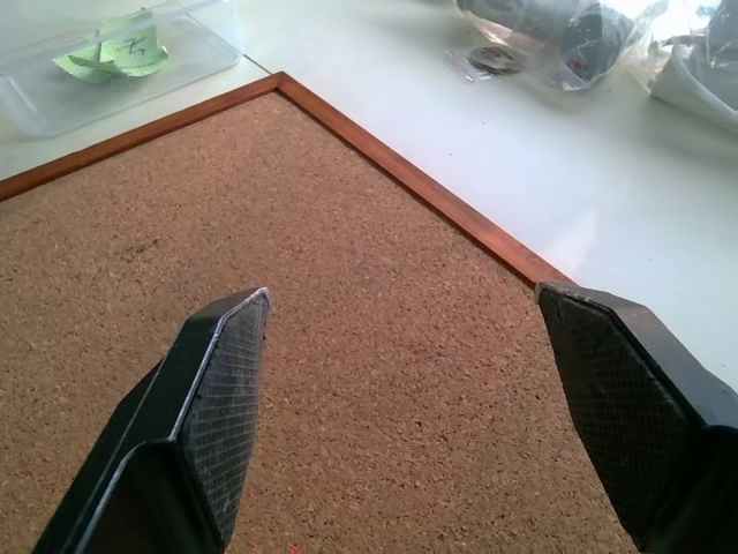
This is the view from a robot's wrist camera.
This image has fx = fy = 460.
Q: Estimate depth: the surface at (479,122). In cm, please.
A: 33.8
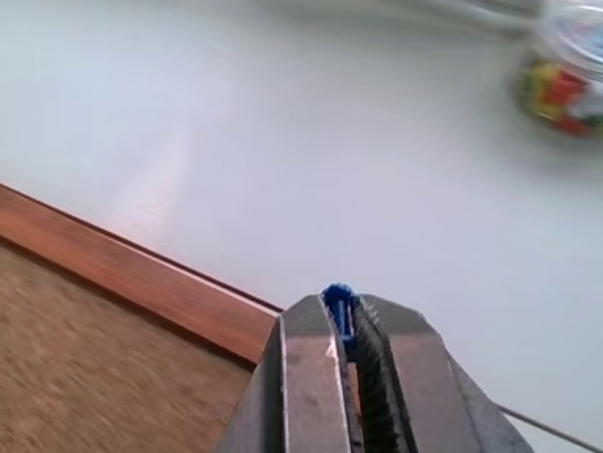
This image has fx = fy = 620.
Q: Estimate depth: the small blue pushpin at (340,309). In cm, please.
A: 9.4
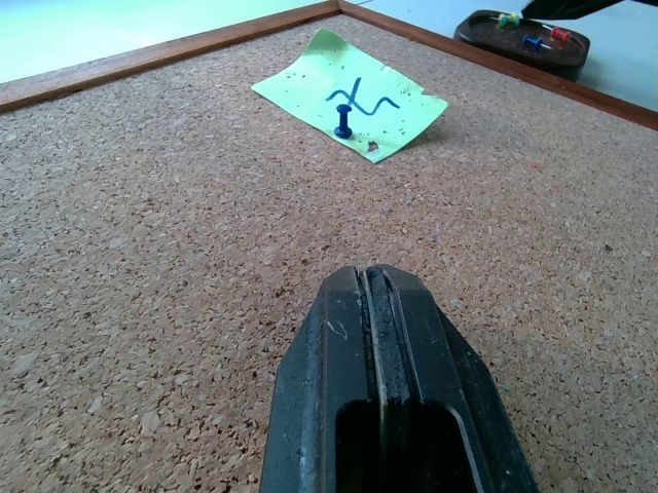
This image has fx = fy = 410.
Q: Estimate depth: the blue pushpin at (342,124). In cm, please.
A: 17.1
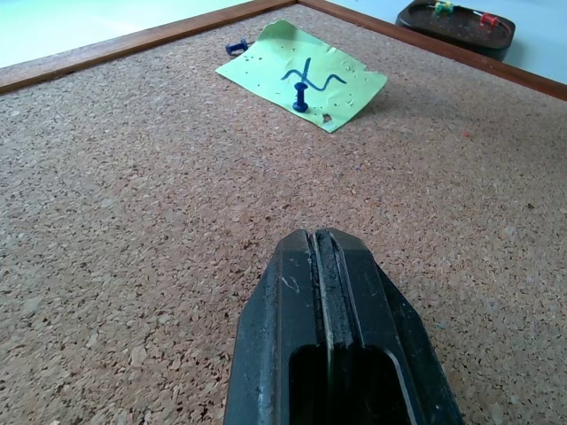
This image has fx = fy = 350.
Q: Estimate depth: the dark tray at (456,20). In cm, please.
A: 27.2
